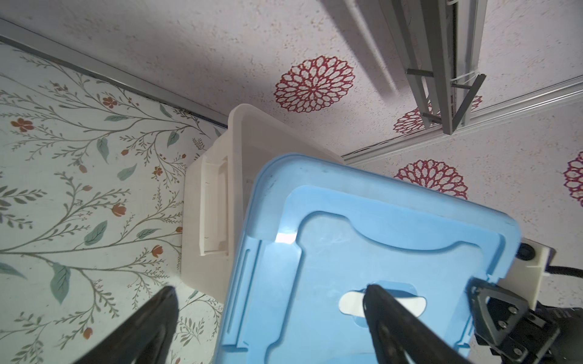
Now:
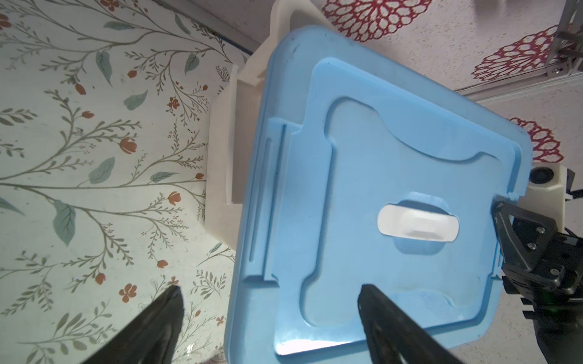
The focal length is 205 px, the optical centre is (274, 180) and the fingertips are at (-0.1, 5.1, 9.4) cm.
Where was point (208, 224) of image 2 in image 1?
[185, 272]
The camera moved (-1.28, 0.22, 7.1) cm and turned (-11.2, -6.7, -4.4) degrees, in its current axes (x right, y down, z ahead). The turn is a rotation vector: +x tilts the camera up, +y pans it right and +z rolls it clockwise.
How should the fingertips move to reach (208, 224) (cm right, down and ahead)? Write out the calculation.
In image 1: (185, 272)
Lens distortion: small
With the camera's turn undone = (185, 272) rotated by (11.2, 6.7, 4.4) degrees = (212, 219)
Disparity in y = 219 - 224 = -5 px, too small to triangulate
Depth ~ 27.5 cm
Right of the camera ~ -8.8 cm
Down from the camera ~ 5.6 cm
From the fingertips = (right, down, depth) - fingertips = (-8.8, 5.6, 27.5) - (-0.1, 5.1, 9.4) = (-8.7, 0.5, 18.1) cm
Would the fingertips close on that exact spot? no
